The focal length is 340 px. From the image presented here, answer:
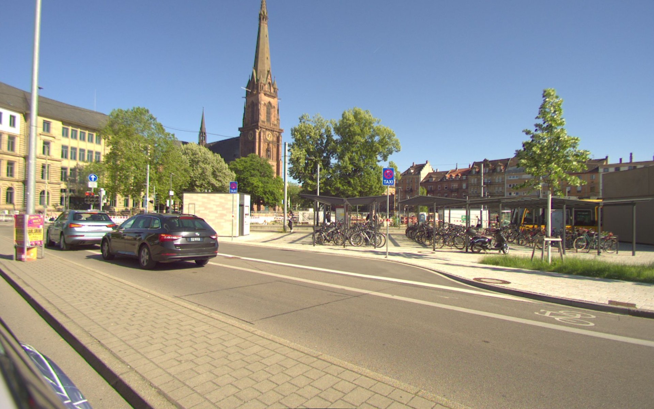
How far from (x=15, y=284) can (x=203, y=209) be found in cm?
1604

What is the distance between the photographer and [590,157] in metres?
11.7

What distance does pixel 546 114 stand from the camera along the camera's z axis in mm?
11545

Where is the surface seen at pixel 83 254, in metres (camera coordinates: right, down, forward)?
(-8.82, 1.83, 12.56)

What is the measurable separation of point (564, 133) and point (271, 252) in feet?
36.7

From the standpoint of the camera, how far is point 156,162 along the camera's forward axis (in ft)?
204

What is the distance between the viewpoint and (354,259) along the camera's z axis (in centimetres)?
1193

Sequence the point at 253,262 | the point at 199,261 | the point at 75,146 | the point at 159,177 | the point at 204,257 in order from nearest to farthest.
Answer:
the point at 204,257 → the point at 199,261 → the point at 253,262 → the point at 159,177 → the point at 75,146

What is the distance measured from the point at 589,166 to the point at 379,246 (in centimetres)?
939

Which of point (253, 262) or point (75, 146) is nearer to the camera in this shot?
point (253, 262)

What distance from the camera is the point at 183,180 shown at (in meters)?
65.8

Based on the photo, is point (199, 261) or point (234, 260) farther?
point (234, 260)

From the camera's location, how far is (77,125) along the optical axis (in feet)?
231

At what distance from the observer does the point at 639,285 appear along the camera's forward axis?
7691mm

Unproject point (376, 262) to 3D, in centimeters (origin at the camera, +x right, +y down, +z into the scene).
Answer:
(176, 187, 1102)

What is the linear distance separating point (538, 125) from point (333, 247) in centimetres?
987

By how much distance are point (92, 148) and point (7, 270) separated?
264 feet

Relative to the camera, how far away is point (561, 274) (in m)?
9.56

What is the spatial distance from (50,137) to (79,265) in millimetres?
74814

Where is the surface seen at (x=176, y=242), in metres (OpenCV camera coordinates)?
(-3.71, 0.96, 8.70)

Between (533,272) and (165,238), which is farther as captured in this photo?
(533,272)

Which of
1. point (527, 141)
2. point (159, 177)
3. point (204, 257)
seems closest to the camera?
point (204, 257)

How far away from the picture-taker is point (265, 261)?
11284 millimetres
